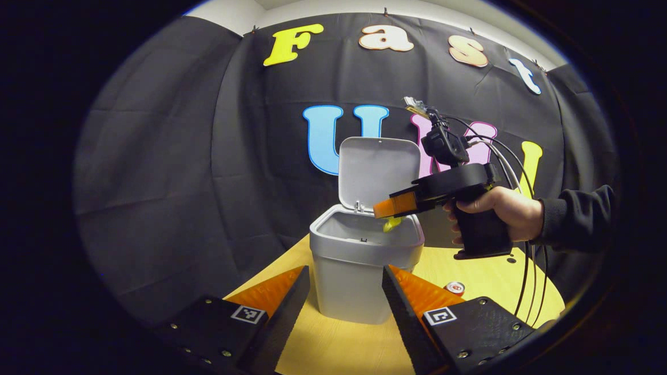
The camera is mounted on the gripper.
closest between the surface at 324,228 and the open bin seen at 352,249: open bin seen at 352,249
depth reading for the surface at 203,247 (m): 0.686
camera-to-surface at 243,299 distance (m): 0.084
dist the open bin seen at 352,249 to the surface at 359,231 (m): 0.223
the surface at 374,158 distance from lens (m): 0.420
nearer of the surface at 398,142 and the surface at 359,231: surface at 398,142
the surface at 254,123 camera distance (m): 0.759
